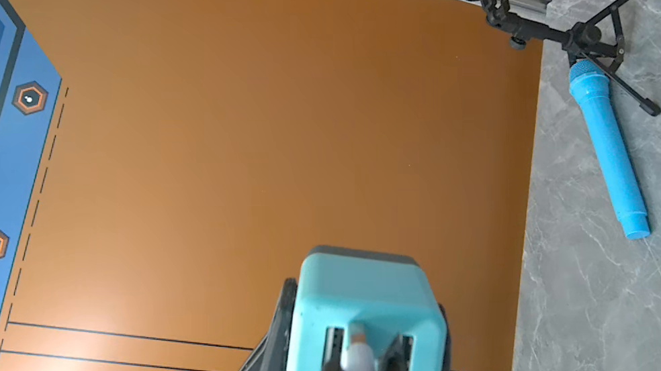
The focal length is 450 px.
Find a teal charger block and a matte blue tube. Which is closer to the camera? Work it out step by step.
Teal charger block: pixel (365, 288), depth ≈ 12.0 cm
Matte blue tube: pixel (588, 84), depth ≈ 59.8 cm
Compare the depths: 12.0 < 59.8
Closer: teal charger block
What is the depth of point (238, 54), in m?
0.731
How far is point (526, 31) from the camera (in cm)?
56.2
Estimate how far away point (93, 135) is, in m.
0.669
